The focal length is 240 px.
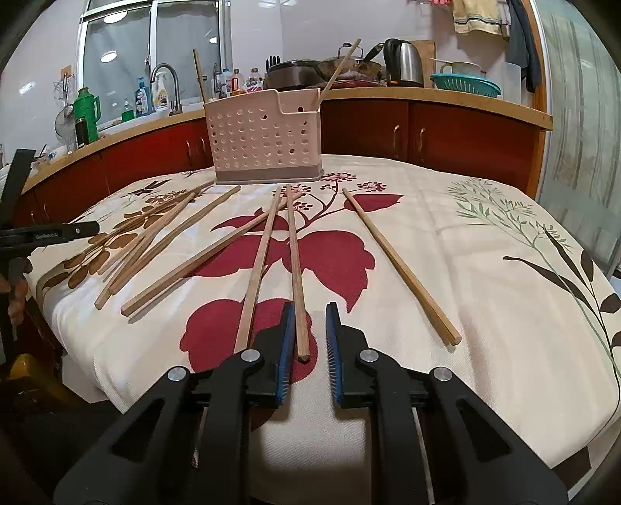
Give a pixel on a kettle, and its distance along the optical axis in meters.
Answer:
(404, 62), 0.615 meters

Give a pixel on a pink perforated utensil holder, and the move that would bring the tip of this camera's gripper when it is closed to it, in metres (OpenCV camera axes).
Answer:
(268, 140), offset (-0.066, -0.202, 0.200)

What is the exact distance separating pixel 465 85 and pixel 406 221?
32.36 inches

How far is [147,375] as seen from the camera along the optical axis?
0.315ft

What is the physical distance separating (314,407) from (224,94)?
1.622 meters

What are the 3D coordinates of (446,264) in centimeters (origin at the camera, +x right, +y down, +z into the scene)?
(10.6, 1.1, 16.6)

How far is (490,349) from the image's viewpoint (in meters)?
0.098

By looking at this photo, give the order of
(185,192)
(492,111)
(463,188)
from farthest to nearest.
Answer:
(492,111), (185,192), (463,188)

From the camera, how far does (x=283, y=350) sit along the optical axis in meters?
0.081

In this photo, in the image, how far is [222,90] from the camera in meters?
1.183

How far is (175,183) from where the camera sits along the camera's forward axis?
448 mm

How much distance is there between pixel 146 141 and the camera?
0.695m

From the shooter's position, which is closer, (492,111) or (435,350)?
(435,350)

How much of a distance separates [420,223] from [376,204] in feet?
0.201

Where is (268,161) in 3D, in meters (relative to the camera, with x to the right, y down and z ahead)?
(-0.067, -0.137, 0.350)

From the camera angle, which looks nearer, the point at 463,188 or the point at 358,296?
the point at 358,296

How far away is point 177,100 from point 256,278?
143.6cm

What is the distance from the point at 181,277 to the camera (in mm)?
170

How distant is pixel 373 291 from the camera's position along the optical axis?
0.150 meters
